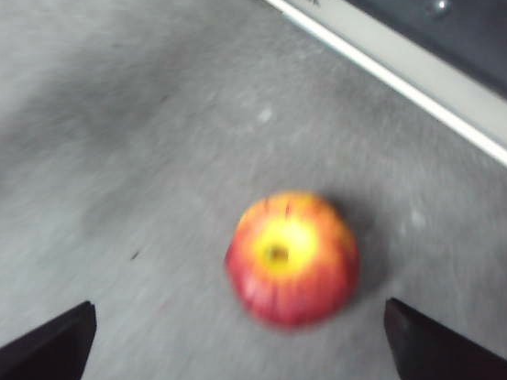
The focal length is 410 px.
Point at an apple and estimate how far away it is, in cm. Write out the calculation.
Location: (292, 255)
Opposite edges: (256, 203), (328, 315)
Size in the image = sqrt((328 - 256)^2 + (315 - 203)^2) = 133 px
Real size: about 6.8 cm
Distance = focal length * real size / size in the image = 410 * 6.8 / 133 = 21.0 cm
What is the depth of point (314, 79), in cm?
29.4
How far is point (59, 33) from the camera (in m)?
0.373
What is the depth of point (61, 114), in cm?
34.7
